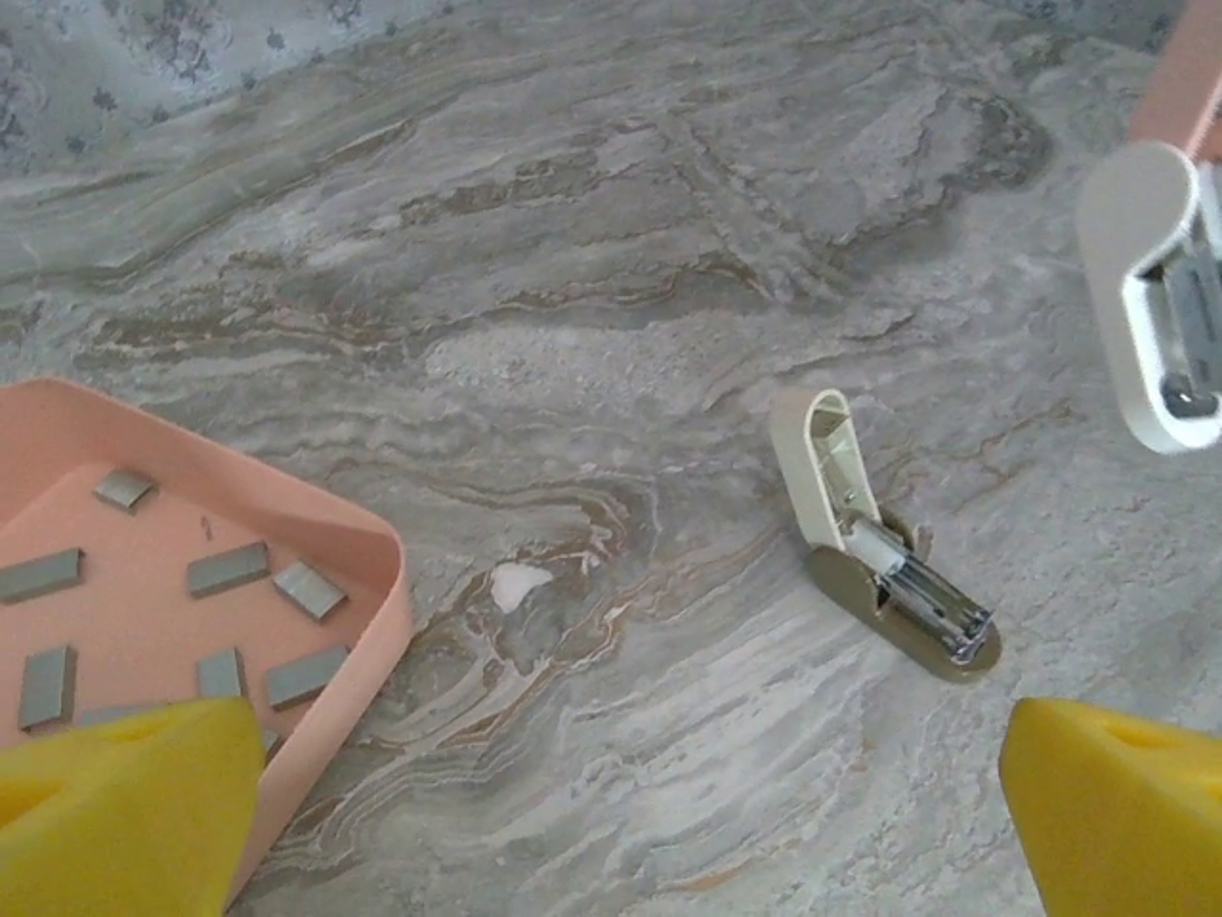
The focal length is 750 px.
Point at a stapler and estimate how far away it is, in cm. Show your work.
Pixel: (1148, 205)
Edge pixels: (1149, 81), (1149, 447)
Size in the image = 447 - 81 = 366 px
Real size: about 7.8 cm
Distance = focal length * real size / size in the image = 750 * 7.8 / 366 = 16.0 cm
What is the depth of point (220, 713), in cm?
8.5
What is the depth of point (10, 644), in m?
0.25
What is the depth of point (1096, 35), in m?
0.54
